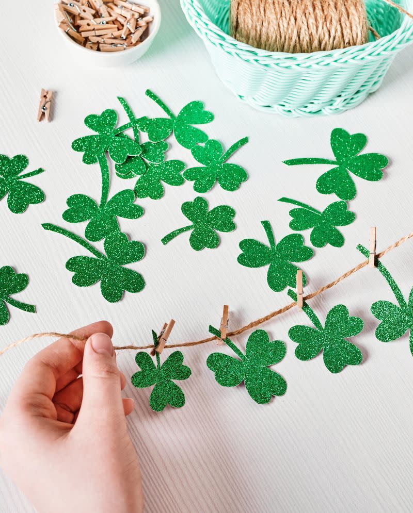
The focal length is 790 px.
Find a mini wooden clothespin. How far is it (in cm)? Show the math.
Location: (372, 247)
Edge pixels: (372, 268), (373, 226)
Span in pixels = √((373 − 372)² + (268 − 226)²) = 42 px
Real span ≈ 2.7 cm
Depth = focal length × real span ÷ span in pixels = 790 × 2.7 ÷ 42 = 50.8 cm
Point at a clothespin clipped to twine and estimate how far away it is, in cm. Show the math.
Location: (299, 288)
Edge pixels: (299, 269), (300, 308)
Span in pixels = √((300 − 299)² + (308 − 269)²) = 39 px
Real span ≈ 2.5 cm
Depth = focal length × real span ÷ span in pixels = 790 × 2.5 ÷ 39 = 50.6 cm
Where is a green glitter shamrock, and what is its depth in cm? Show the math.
Location: (346, 164)
Edge pixels: (285, 163), (383, 155)
Span in pixels = √((383 − 285)² + (163 − 155)²) = 98 px
Real span ≈ 6.9 cm
Depth = focal length × real span ÷ span in pixels = 790 × 6.9 ÷ 98 = 55.6 cm
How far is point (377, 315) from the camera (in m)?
0.507
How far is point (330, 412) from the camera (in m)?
0.482
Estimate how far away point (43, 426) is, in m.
0.437
